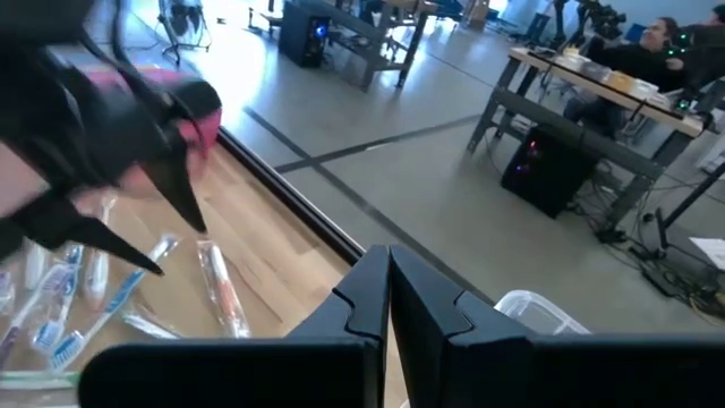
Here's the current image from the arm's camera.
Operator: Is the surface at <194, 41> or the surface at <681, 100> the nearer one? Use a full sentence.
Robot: Depth-wise, of the surface at <194, 41> and the surface at <681, 100>, the nearer is the surface at <681, 100>.
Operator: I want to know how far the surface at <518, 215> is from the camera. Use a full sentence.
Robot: In this image, the depth of the surface at <518, 215> is roughly 2.46 metres.
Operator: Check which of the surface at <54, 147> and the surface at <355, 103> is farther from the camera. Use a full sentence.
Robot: Comparing the surface at <54, 147> with the surface at <355, 103>, the object at greater depth is the surface at <355, 103>.
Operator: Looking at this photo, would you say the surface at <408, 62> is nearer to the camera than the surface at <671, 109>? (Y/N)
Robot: N.
